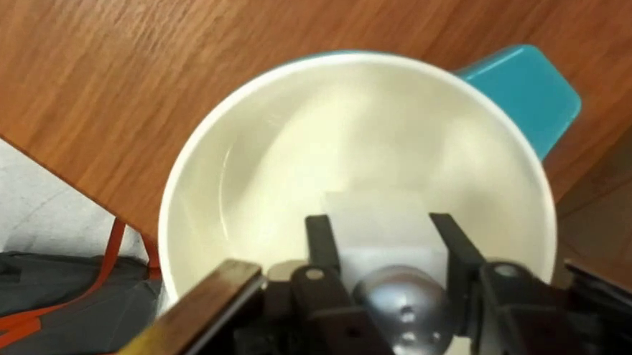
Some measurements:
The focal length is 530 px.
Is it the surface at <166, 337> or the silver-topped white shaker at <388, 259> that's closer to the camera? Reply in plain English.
In the depth comparison of the surface at <166, 337> and the silver-topped white shaker at <388, 259>, the closer one is the surface at <166, 337>.
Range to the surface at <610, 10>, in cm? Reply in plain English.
From where the picture was taken, the surface at <610, 10> is about 20.3 centimeters away.
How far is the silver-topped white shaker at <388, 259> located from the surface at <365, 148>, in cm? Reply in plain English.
The distance of the silver-topped white shaker at <388, 259> from the surface at <365, 148> is about 7.2 centimeters.
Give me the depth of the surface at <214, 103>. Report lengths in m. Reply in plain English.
Relative to the camera, the surface at <214, 103> sits at a depth of 0.217 meters.
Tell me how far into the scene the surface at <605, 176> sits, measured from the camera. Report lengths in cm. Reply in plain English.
From the viewpoint of this photo, the surface at <605, 176> is 25.0 centimeters away.
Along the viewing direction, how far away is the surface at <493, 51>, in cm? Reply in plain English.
The camera sees the surface at <493, 51> at a depth of 20.8 centimeters.
